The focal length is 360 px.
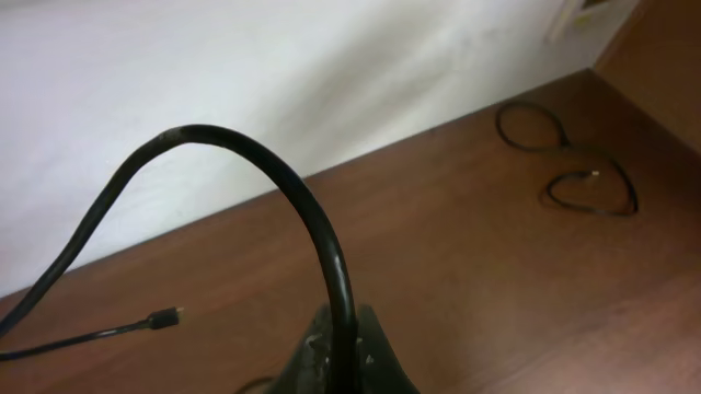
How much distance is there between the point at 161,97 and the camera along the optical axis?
1.256 feet

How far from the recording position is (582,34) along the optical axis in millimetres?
682

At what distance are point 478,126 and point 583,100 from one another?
0.260 meters

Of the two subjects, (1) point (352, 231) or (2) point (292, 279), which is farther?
(1) point (352, 231)

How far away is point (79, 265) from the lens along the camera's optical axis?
53.5 centimetres

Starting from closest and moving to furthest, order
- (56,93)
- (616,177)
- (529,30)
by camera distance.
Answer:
(56,93) → (529,30) → (616,177)

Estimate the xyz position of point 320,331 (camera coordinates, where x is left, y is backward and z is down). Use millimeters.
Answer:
(7, -75, 28)

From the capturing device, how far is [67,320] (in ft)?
1.626

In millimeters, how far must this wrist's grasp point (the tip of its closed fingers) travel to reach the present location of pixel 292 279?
457

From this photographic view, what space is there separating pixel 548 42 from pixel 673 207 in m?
0.368

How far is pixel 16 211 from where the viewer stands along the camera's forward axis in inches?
16.23

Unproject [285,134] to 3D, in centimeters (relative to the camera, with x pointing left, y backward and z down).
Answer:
(9.6, -51.7, -9.2)

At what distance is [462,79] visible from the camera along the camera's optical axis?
618 mm

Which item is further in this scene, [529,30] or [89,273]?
[529,30]

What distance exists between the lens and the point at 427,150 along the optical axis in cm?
67.3

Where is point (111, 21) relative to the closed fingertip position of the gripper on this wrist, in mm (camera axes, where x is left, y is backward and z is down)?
(207, -210, -187)

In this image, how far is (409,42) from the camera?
48.6 centimetres

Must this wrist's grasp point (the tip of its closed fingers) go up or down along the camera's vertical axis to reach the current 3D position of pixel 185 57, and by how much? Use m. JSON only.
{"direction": "up", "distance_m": 0.177}

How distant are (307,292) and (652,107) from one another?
0.805 metres

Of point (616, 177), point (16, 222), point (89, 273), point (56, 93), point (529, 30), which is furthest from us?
point (616, 177)

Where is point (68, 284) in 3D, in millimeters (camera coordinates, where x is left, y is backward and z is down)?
(420, -521, 128)

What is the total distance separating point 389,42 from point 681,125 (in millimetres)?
660

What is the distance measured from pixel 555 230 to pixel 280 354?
47.7 centimetres

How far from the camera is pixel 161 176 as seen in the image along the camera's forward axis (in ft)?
1.550

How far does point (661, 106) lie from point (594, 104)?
0.126 m

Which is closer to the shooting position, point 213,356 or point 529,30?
point 213,356

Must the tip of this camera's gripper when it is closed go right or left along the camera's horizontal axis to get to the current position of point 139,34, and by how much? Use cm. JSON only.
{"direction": "left", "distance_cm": 19.4}
